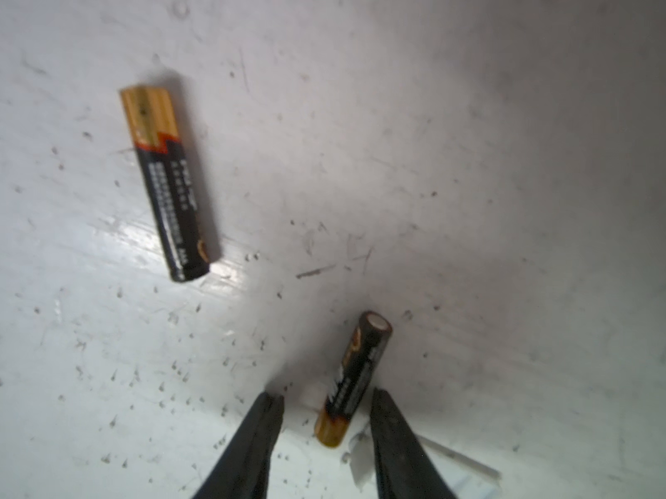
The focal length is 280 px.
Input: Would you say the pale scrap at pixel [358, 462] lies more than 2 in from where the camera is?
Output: yep
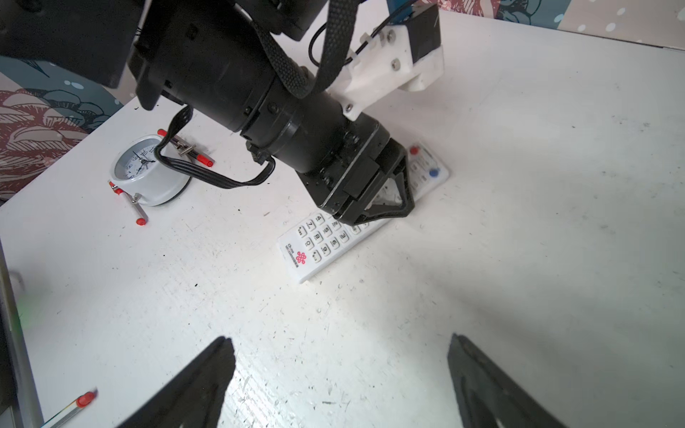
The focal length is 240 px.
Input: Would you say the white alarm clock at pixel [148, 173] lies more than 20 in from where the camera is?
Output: nope
